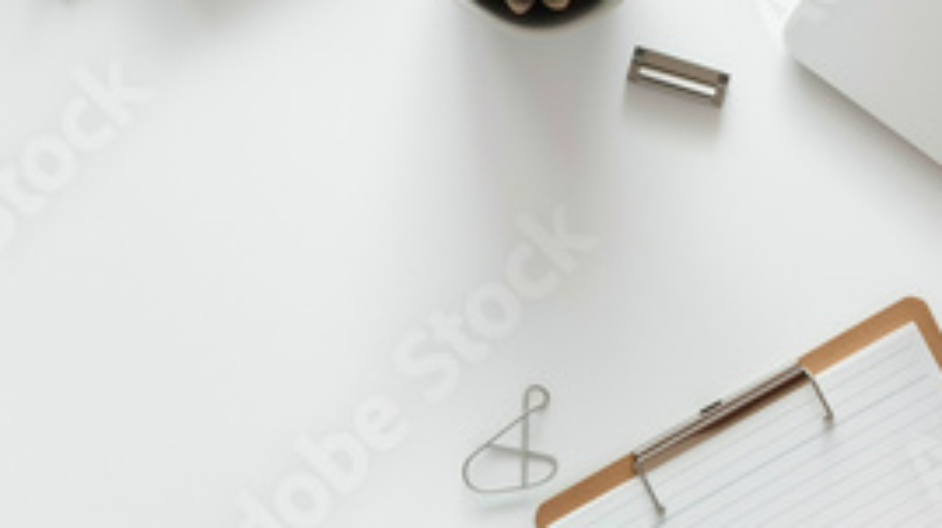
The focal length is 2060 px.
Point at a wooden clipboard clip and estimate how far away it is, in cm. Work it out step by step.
Pixel: (719, 421)
Endpoints: (635, 470), (810, 372)
Size in pixels = √((810 - 635)² + (470 - 372)²) = 201 px
Actual size ≈ 9.9 cm
Distance = focal length · actual size / size in pixels = 2060 · 9.9 / 201 = 101.5 cm
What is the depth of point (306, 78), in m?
1.03
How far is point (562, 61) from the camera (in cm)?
103.3
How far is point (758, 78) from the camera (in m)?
1.03
